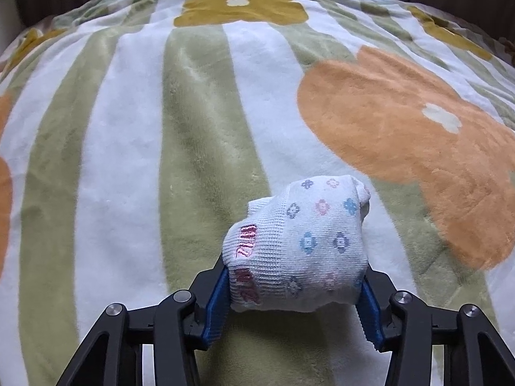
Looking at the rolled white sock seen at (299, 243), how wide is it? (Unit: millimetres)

58

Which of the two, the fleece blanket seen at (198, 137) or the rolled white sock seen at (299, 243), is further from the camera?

fleece blanket

